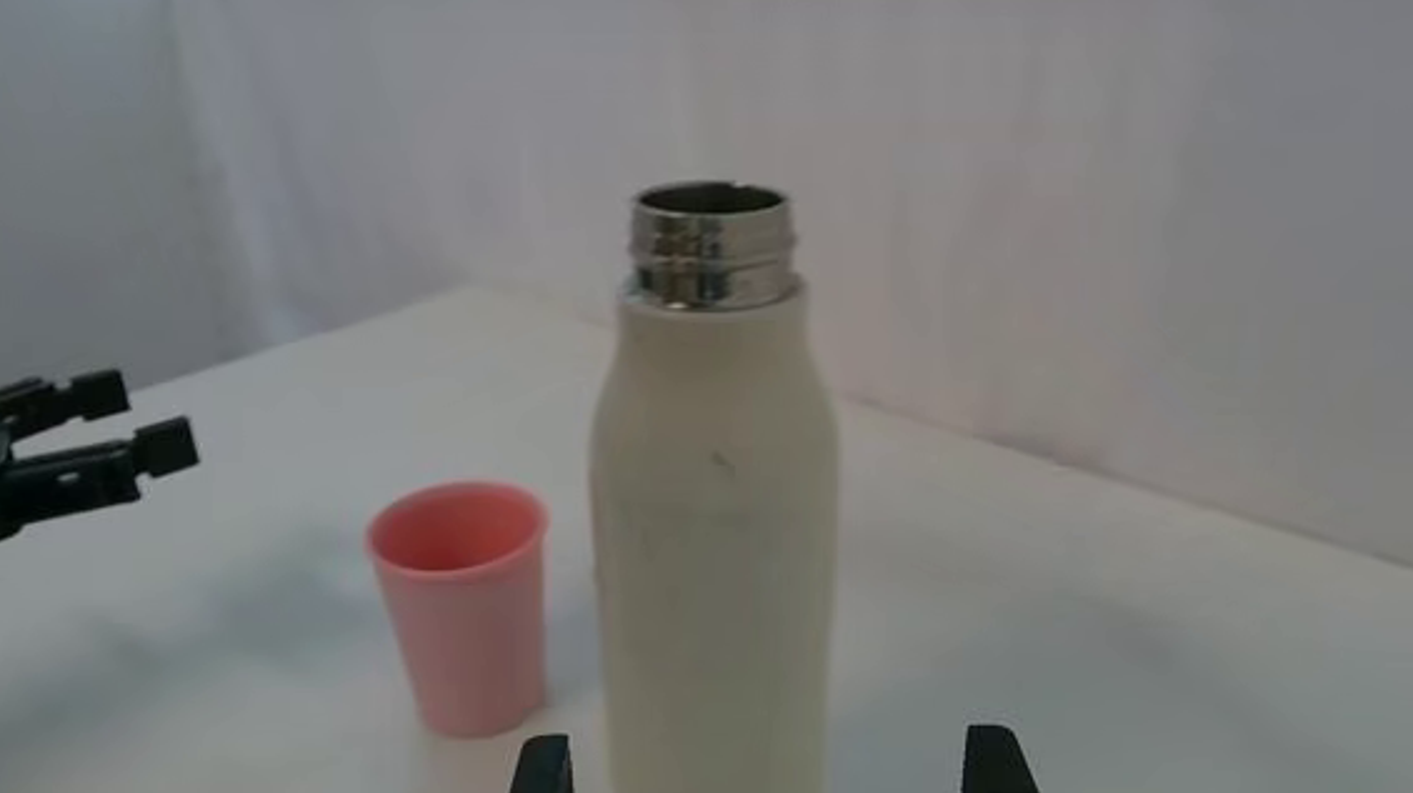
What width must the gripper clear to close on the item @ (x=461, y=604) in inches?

My estimate is 2.2 in.

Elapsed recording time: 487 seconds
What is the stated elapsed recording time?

487 seconds

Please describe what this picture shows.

An open cream-coloured bottle and a pink cup stand on a white surface, with black gripper parts visible at the left and bottom edges.

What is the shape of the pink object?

It is a round, open-topped form that tapers toward its base.

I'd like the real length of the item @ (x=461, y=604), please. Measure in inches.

Best guess, 3.9 in.

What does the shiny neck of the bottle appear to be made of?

Polished metal

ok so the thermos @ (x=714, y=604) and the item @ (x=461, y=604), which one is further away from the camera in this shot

Looks like the item @ (x=461, y=604).

